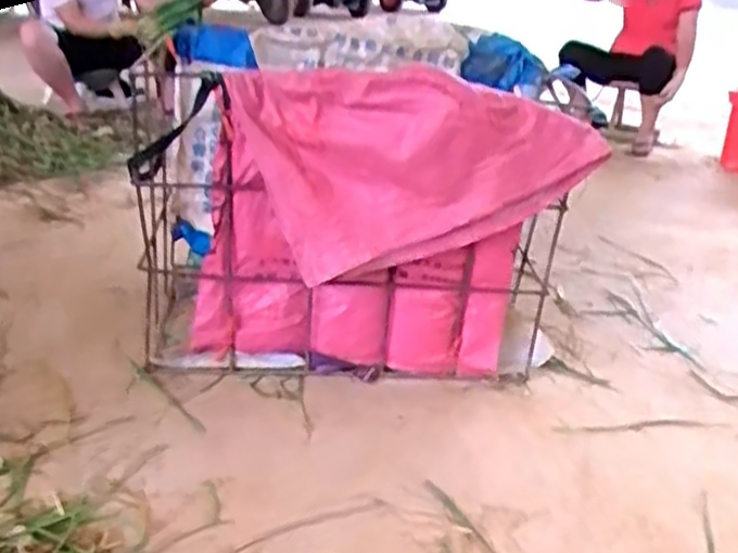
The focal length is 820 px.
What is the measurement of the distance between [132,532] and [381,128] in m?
0.722

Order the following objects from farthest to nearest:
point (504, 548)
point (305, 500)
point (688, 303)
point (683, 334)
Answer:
point (688, 303)
point (683, 334)
point (305, 500)
point (504, 548)

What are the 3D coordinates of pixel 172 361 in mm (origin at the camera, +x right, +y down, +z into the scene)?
(-381, 165, 1580)

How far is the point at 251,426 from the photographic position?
146.1 centimetres

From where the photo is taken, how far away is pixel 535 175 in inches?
53.34

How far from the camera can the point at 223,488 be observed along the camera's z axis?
4.373 ft

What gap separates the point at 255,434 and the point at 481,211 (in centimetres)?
55.1

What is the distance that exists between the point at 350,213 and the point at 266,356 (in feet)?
1.216

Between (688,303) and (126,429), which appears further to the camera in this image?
(688,303)

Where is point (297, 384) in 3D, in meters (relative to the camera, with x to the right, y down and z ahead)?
(-0.137, 0.207, 1.573)

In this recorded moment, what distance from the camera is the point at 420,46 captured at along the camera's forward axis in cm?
171.4

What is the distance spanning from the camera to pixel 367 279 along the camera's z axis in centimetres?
146.8

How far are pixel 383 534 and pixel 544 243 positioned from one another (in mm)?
869

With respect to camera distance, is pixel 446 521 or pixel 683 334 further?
pixel 683 334

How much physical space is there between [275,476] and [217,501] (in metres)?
0.135

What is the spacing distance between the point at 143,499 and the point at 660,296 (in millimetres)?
1425

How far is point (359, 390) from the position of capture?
5.076 feet

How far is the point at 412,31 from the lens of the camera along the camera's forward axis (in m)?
1.689

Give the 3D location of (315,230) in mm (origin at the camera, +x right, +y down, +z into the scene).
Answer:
(-89, -76, 1355)

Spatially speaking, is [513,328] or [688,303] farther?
[688,303]

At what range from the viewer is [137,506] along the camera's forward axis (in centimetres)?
124.6

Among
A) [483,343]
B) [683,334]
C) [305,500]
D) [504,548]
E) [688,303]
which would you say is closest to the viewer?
[504,548]

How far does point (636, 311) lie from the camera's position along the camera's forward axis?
195.9 centimetres
